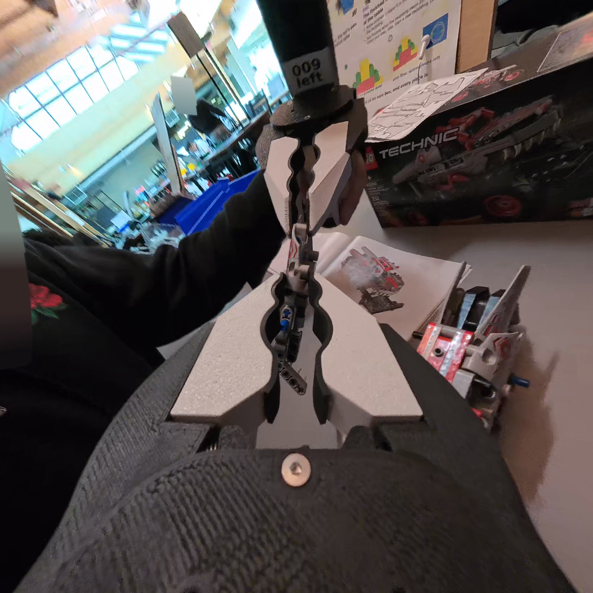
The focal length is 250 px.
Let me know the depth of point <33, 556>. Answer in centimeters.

Approximately 17.4cm.

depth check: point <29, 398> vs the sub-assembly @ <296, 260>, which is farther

Point <29, 398>.

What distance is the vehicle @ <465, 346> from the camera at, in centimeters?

It's 14.4cm away.

